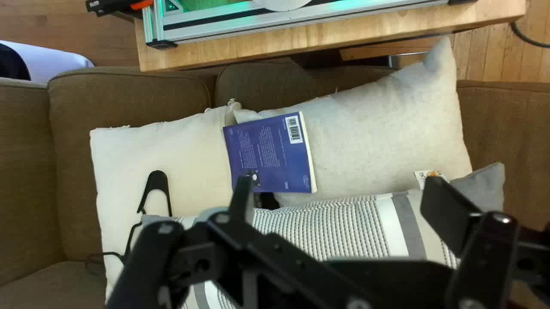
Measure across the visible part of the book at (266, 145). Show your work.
True size ≈ 15.5 cm
Endpoints: (262, 119), (275, 192)
Size in pixels = √((275 - 262)² + (192 - 119)²) = 74 px
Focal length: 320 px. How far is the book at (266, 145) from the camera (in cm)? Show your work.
Depth = focal length · true size / size in pixels = 320 · 15.5 / 74 = 67.0 cm
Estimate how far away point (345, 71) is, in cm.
73.1
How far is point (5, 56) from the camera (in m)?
1.157
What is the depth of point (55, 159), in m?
1.029
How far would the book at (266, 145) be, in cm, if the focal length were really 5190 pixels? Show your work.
Depth = focal length · true size / size in pixels = 5190 · 15.5 / 74 = 1087.1 cm
